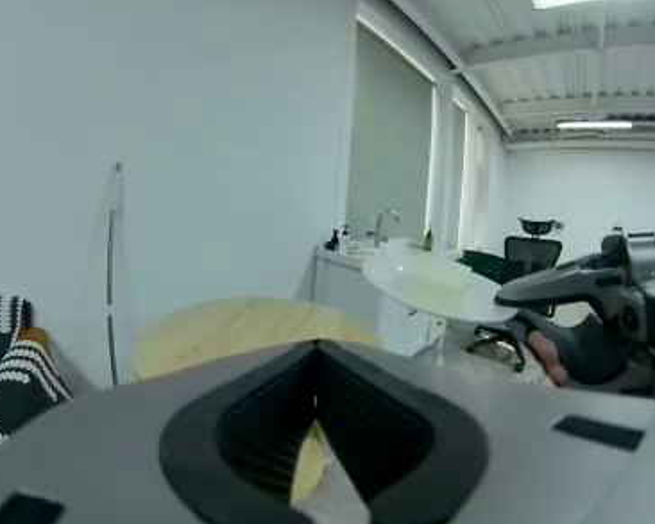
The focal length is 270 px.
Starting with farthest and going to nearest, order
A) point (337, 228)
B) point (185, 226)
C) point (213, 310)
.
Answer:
point (337, 228) > point (185, 226) > point (213, 310)

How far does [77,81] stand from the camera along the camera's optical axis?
574mm

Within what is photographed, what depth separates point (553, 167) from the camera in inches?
144.58

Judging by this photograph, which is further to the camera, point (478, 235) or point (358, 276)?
point (478, 235)

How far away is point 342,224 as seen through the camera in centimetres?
164.0

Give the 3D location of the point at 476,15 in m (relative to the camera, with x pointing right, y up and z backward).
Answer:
(1.365, 2.092, -1.593)

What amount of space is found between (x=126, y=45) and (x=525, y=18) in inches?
117.20

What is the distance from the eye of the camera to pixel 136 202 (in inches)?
33.45

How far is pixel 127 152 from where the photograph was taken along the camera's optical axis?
2.547ft

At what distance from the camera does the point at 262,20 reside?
95.1 cm

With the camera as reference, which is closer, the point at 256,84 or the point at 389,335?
the point at 256,84

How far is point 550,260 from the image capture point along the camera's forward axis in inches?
76.18

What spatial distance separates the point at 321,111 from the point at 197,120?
2.304 feet

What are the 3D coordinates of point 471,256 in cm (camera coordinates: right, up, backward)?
(129.6, 1.8, -230.2)

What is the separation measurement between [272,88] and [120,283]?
1084mm

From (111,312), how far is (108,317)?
23 millimetres

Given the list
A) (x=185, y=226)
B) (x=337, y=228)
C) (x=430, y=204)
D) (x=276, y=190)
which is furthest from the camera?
(x=430, y=204)

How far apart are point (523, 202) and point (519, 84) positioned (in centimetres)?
211.1

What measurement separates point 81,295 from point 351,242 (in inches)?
56.54

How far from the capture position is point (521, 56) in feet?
6.028

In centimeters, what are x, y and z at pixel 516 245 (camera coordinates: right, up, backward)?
(167.7, 9.1, -215.2)

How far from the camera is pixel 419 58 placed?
1968 mm
